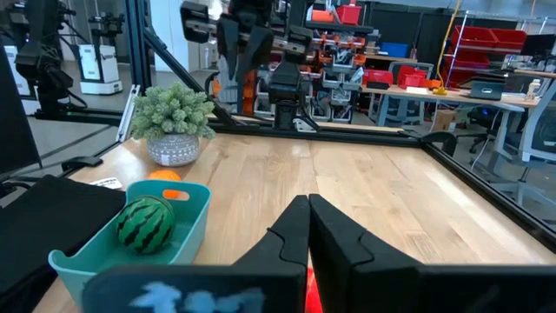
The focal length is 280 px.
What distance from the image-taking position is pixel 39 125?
2859mm

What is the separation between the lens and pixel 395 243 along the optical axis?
361 mm

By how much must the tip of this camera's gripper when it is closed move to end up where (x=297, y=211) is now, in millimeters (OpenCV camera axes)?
(-5, -2, -23)

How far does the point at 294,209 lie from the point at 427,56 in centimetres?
414.0

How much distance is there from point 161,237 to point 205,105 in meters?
0.279

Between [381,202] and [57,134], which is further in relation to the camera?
[57,134]

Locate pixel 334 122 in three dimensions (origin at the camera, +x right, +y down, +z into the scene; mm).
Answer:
(422, -270, 2166)

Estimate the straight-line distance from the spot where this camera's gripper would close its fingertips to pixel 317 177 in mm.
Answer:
414

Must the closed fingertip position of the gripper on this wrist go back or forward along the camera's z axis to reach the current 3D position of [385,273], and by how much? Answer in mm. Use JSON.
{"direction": "back", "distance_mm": 65}

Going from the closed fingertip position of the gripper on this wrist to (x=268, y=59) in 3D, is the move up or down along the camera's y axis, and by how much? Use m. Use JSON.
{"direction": "up", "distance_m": 0.161}

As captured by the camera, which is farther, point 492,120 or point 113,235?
point 492,120

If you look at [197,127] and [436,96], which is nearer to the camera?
[197,127]

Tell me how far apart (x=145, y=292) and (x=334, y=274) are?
0.048 m

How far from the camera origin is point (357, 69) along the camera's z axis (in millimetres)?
2045

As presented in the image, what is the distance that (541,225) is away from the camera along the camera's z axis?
394 mm

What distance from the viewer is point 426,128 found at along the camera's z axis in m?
3.023

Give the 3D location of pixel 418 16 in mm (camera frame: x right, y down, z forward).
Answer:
(1717, -1731, 3449)

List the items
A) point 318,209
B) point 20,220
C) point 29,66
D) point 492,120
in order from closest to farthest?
1. point 318,209
2. point 20,220
3. point 29,66
4. point 492,120

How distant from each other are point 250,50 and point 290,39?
0.064 metres

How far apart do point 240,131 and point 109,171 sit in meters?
0.314

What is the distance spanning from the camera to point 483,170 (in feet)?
8.143

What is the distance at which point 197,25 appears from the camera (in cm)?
39.2

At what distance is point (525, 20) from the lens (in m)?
3.596

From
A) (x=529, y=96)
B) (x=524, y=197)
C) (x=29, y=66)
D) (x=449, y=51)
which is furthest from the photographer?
(x=449, y=51)

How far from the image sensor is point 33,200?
0.349 meters

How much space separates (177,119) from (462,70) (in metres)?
4.114

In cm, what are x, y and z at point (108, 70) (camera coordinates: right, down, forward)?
(-220.6, -111.6, 360.9)
